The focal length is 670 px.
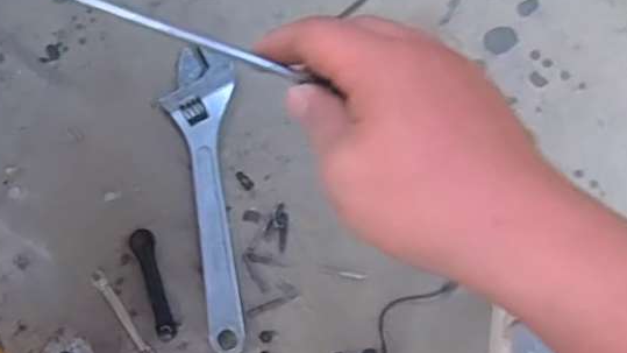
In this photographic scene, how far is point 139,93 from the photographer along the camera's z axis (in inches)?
30.66

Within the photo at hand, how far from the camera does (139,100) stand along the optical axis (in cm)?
77.8

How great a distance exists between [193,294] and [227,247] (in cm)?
6.5

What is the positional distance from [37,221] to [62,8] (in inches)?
10.37

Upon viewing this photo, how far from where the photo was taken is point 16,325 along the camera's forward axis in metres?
0.706

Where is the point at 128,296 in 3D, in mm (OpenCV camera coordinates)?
(-206, 134, 726)

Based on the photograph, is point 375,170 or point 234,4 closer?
point 375,170

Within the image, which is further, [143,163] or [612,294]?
[143,163]

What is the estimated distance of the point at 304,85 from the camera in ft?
1.005

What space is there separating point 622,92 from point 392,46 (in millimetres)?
695

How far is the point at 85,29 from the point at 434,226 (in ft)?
2.178

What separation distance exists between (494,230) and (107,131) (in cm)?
61.0

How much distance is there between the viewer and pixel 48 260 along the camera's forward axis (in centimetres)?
72.7

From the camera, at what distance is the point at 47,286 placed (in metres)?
0.720

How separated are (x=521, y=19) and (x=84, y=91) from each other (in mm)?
539

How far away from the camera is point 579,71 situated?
2.848ft

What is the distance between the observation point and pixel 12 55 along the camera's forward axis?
2.521 feet

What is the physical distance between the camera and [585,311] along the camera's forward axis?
0.763ft

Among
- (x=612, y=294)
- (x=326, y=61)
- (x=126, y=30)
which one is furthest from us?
(x=126, y=30)

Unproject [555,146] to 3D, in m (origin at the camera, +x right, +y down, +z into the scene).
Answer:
(0.278, -0.035, 0.842)

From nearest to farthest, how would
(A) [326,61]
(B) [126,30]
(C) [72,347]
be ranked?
1. (A) [326,61]
2. (C) [72,347]
3. (B) [126,30]

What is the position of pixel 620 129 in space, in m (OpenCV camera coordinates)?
(0.357, -0.055, 0.862)

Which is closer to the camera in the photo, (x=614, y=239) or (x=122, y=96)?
(x=614, y=239)
